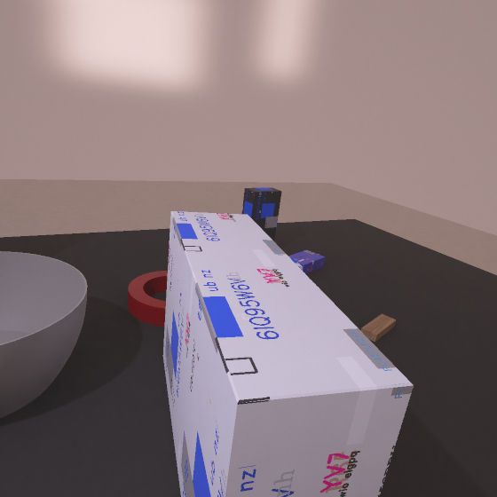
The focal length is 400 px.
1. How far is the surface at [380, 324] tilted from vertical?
89 deg
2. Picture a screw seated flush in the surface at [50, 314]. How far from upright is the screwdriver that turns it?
65 deg
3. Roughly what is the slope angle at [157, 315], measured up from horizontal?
90 deg
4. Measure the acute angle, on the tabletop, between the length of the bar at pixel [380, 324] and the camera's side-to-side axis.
48 deg
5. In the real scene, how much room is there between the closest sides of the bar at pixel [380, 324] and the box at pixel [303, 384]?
0.173 metres
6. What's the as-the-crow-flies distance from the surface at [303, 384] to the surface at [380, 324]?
0.395 metres
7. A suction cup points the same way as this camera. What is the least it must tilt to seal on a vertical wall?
19 deg
